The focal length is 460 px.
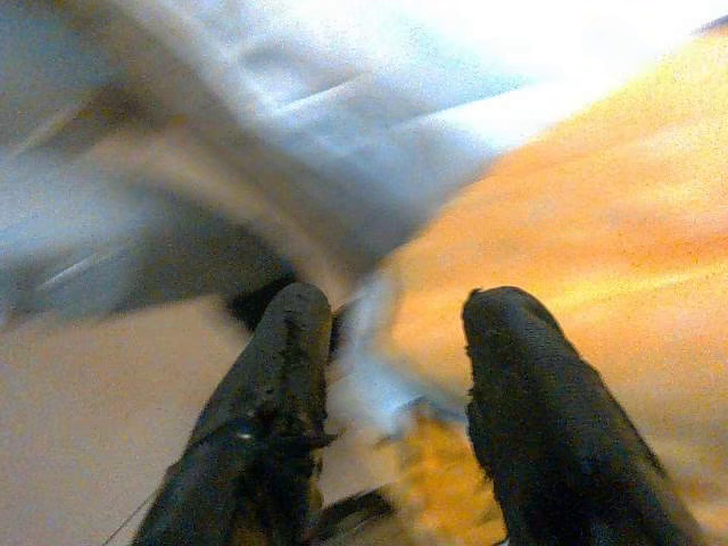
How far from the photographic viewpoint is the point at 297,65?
269 millimetres

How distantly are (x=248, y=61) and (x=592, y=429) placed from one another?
0.306 meters

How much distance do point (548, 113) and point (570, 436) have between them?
0.485ft

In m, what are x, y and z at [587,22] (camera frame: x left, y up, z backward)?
(-0.082, 0.091, -0.168)

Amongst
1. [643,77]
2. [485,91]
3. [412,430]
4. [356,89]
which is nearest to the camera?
[643,77]

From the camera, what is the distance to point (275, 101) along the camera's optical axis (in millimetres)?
298

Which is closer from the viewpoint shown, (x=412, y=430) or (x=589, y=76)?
(x=589, y=76)

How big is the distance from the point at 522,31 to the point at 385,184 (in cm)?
11.6

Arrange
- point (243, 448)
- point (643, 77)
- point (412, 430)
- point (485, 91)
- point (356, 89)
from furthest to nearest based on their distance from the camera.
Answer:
point (412, 430)
point (356, 89)
point (485, 91)
point (643, 77)
point (243, 448)

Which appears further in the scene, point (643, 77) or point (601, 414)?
point (643, 77)

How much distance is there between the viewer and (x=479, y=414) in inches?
3.28

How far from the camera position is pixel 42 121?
2.935 ft

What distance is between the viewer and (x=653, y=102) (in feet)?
0.500

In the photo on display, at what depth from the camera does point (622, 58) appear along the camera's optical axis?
0.161 meters

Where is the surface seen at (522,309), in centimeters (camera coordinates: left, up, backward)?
(-3.0, -0.8, -8.7)

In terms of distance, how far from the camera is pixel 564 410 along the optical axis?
6.3 cm

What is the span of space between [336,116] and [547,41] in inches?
4.82

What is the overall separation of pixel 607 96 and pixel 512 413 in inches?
5.48

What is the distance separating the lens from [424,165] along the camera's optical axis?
22.9cm

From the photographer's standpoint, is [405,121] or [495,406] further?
[405,121]

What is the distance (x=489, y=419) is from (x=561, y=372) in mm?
16

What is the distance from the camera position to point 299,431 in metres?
0.066

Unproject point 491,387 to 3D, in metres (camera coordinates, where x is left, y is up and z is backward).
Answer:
(-0.022, -0.021, -0.080)
